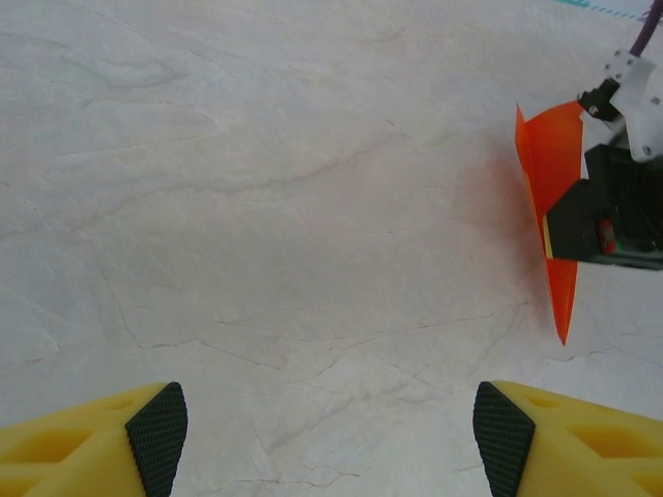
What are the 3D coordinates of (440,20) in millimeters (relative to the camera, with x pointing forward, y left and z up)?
(466, -133, 266)

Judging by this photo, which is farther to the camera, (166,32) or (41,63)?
(166,32)

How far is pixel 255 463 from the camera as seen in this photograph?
0.25 meters

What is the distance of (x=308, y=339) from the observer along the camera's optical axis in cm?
28.7

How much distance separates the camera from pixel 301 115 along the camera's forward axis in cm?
36.6

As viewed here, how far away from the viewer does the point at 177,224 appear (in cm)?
30.1

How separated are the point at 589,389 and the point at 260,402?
25.6 cm

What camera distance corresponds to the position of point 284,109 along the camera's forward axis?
0.36m

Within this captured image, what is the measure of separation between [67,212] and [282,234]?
0.15m

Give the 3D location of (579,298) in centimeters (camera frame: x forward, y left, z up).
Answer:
(34.9, -22.0, -4.2)

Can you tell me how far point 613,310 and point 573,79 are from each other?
0.932 feet

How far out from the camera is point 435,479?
0.876ft

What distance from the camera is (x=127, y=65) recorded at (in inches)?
13.70

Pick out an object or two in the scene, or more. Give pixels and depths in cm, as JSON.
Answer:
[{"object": "plane", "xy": [554, 171], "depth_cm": 33.9}]

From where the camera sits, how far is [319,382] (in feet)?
0.91

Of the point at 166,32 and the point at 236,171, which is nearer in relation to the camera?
the point at 236,171

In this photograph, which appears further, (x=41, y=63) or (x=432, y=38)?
(x=432, y=38)

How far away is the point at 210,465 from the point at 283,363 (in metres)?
0.07
